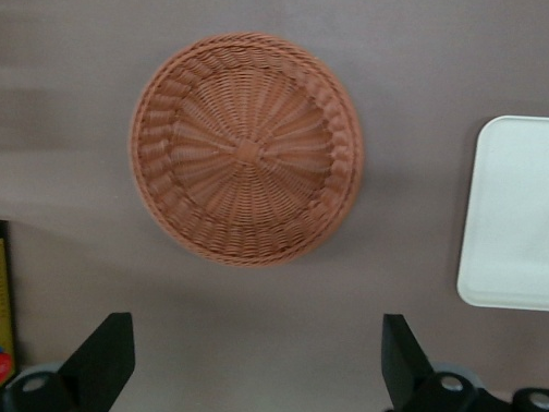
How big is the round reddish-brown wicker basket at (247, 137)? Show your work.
True size: about 28.9 cm
Edges: (247, 33), (247, 265)
Apparent size = 265 - 33 = 232 px
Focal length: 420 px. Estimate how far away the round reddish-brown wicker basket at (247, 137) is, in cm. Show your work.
Depth = focal length * true size / apparent size = 420 * 28.9 / 232 = 52.3 cm
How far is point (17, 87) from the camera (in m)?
0.584
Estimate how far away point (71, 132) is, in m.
0.592
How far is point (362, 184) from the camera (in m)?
0.576
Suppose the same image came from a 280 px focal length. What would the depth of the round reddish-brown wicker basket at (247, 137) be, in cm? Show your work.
Depth = focal length * true size / apparent size = 280 * 28.9 / 232 = 34.9 cm
